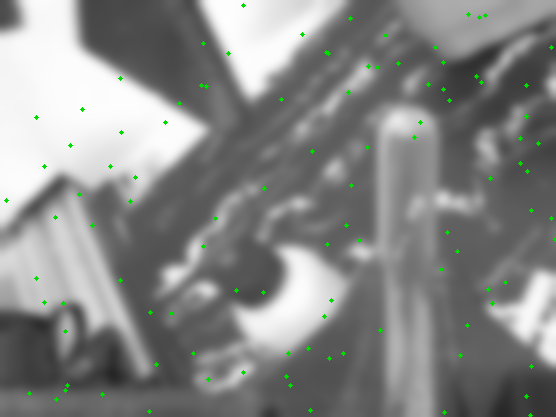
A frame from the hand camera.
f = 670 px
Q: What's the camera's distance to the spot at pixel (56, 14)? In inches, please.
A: 26.1 in
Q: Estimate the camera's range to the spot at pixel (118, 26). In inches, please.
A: 9.1 in
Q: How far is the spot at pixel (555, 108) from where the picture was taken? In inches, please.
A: 17.8 in
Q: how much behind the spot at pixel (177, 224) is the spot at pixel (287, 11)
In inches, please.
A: 4.9 in
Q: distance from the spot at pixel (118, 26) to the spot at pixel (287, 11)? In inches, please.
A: 21.6 in
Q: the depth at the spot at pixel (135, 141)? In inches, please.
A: 30.3 in
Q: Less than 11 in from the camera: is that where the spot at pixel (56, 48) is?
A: no
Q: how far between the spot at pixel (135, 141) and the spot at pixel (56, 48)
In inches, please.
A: 5.1 in
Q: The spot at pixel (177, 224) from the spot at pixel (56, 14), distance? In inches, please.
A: 8.9 in
